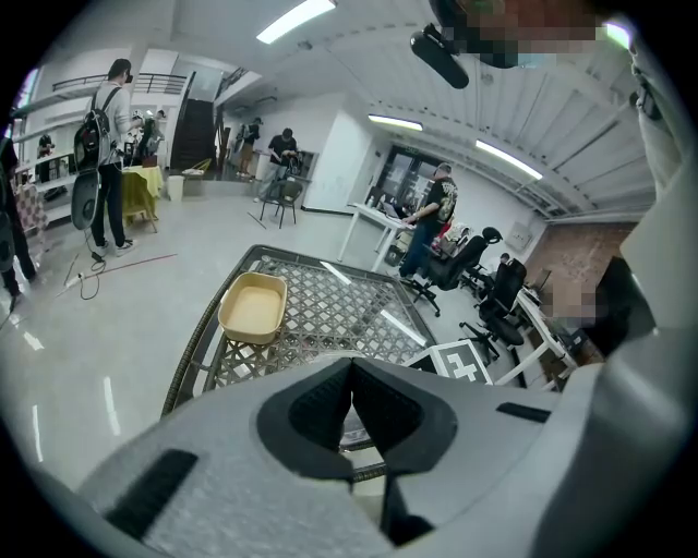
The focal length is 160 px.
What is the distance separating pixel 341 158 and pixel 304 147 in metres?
0.89

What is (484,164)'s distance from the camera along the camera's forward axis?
2.72m

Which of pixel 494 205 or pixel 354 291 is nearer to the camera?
pixel 354 291

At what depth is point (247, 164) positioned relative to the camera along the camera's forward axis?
3495 millimetres

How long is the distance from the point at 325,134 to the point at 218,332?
3981 mm

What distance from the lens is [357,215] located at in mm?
1790

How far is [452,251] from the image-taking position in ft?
8.31

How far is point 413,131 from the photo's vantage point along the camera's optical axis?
9.702ft

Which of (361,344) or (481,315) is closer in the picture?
(361,344)

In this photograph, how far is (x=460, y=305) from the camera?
2449 mm

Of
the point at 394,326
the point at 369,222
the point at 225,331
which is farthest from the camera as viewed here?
the point at 369,222

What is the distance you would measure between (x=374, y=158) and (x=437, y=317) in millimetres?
4565

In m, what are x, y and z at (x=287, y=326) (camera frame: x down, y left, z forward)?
(0.107, 0.136, 0.345)

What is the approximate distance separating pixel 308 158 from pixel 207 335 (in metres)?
3.94

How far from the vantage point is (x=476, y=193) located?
3.29 metres

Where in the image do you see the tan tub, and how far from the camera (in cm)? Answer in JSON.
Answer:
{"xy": [253, 306], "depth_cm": 32.9}

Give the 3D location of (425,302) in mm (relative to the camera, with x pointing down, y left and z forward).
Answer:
(327, -1036, 2071)

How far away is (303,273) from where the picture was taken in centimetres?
52.9
